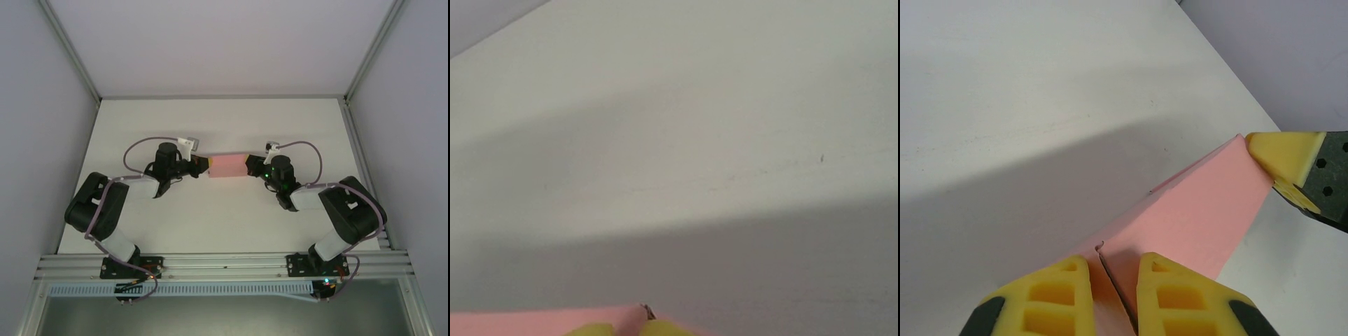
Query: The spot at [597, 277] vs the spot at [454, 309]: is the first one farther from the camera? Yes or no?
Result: no
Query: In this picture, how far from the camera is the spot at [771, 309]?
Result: about 7.7 inches
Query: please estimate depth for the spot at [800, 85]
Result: about 9.8 inches
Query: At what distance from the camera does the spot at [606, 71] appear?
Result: about 14.5 inches
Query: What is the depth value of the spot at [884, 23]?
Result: about 9.4 inches
